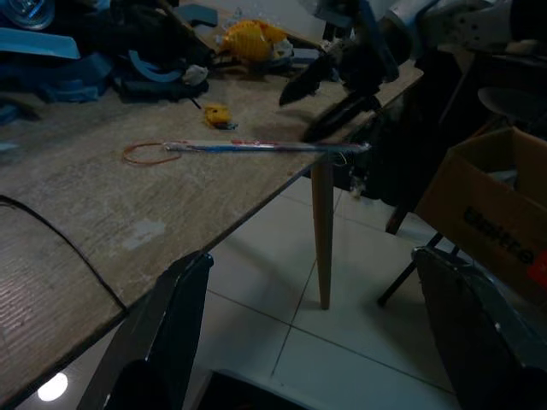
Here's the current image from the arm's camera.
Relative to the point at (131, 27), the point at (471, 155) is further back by 419 mm.
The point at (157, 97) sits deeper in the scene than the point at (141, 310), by 311 mm.
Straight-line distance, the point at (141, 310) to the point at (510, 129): 1061 mm.
